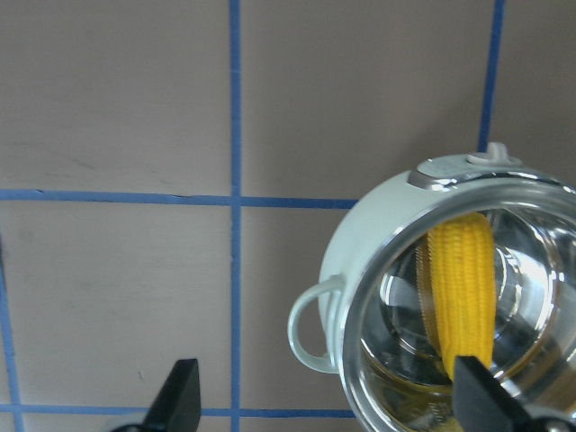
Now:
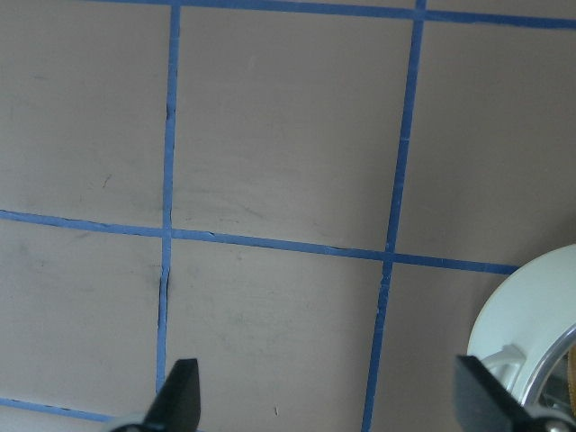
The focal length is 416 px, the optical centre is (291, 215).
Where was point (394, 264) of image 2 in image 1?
[242, 208]
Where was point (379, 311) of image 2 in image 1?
[233, 260]
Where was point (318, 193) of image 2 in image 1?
[151, 138]
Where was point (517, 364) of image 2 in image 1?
[339, 292]
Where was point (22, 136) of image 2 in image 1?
out of view
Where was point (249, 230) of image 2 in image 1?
[82, 185]
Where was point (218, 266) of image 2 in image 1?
[53, 228]
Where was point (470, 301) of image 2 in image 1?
[323, 240]
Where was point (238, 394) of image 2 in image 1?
[97, 362]
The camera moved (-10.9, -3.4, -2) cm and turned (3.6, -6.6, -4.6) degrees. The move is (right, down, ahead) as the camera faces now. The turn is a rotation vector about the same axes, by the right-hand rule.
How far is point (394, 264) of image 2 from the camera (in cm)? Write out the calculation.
In image 1: (242, 208)
Lens distortion: small
Corrected for the turn = (242, 208) rotated by (-3.6, 6.6, 4.6) degrees = (290, 232)
Shift in x = 290 - 394 = -104 px
Pixels from centre = 290 - 291 = -1 px
Depth = (focal length * move right - pixels from centre * move ahead) / shift = (416 * (-10.9) - (-1) * (-2)) / (-104) = (-4534.4 - 2) / (-104) = -4536.4 / (-104) = 43.6 cm
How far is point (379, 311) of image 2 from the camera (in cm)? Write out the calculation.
In image 1: (233, 260)
Lens distortion: small
Corrected for the turn = (233, 260) rotated by (-3.6, 6.6, 4.6) degrees = (277, 283)
Shift in x = 277 - 379 = -102 px
Pixels from centre = 277 - 291 = -14 px
Depth = (focal length * move right - pixels from centre * move ahead) / shift = (416 * (-10.9) - (-14) * (-2)) / (-102) = (-4534.4 - 28) / (-102) = -4562.4 / (-102) = 44.7 cm
